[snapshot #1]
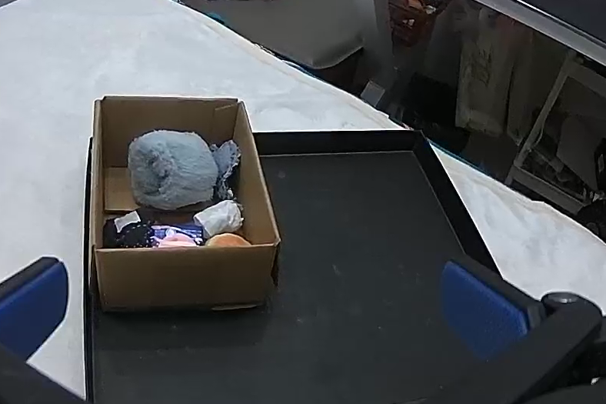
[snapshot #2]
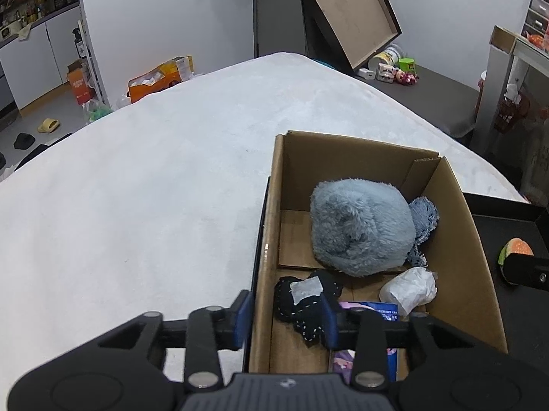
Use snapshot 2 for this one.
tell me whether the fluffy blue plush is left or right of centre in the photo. right
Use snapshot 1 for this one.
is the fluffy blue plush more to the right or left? left
